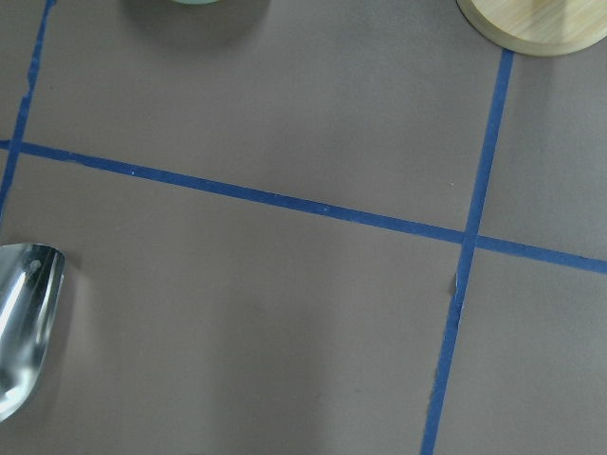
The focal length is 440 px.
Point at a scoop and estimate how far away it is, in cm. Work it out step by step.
Position in the image: (32, 267)
Edge pixels: (32, 244), (32, 391)
Size in the image = 391 − 244 = 147 px
Real size ≈ 12.5 cm
Depth = focal length × real size ÷ size in the image = 440 × 12.5 ÷ 147 = 37.4 cm
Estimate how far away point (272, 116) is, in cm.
37.1
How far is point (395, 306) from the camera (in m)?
0.36
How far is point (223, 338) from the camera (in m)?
0.37
